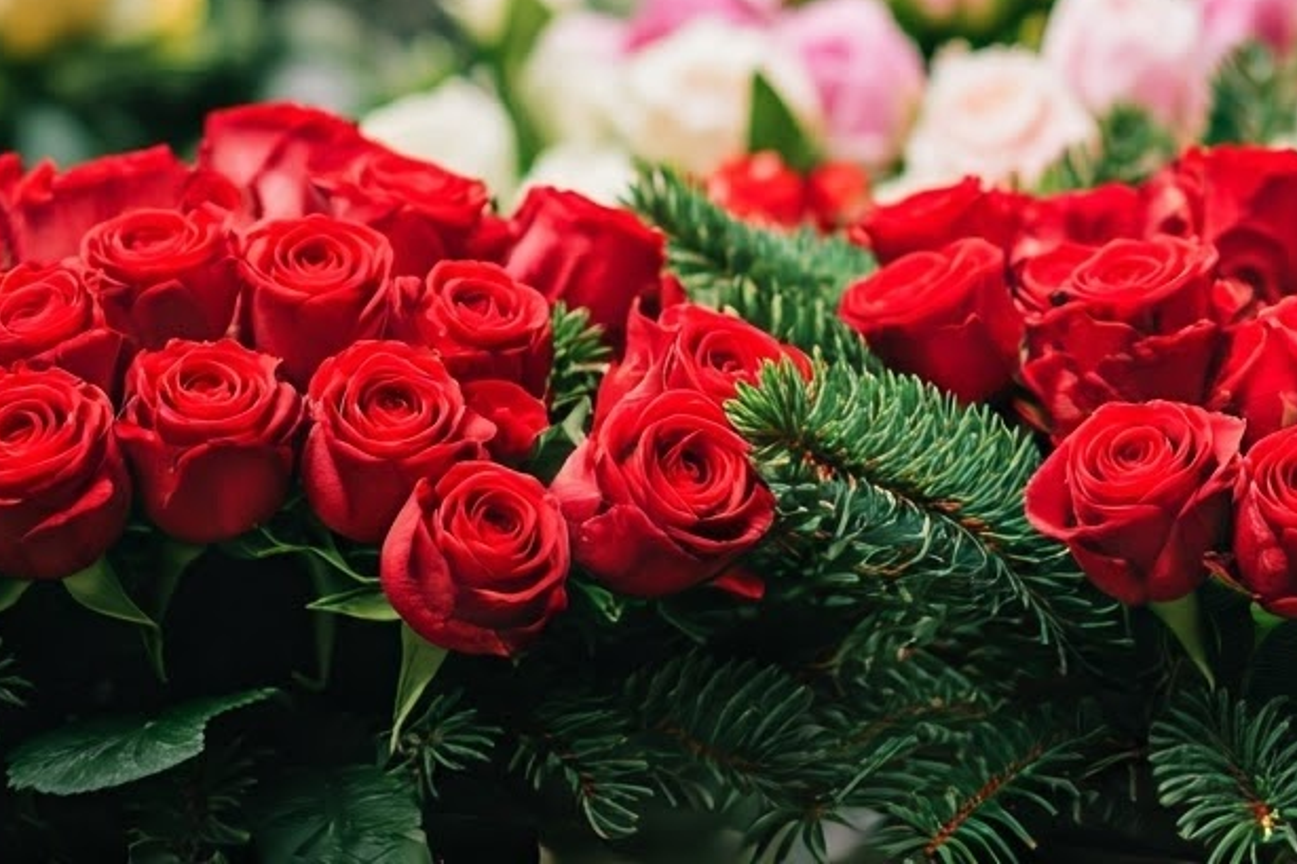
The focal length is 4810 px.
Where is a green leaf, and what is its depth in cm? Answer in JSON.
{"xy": [119, 746], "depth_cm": 114.8}
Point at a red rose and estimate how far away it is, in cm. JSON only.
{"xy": [664, 495], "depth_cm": 114.0}
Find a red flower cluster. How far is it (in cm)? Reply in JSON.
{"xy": [1249, 391], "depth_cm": 119.3}
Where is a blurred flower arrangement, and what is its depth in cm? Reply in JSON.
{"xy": [955, 36], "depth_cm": 161.3}
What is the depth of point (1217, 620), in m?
1.184
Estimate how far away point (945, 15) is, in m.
1.611
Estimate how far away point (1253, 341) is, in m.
1.197
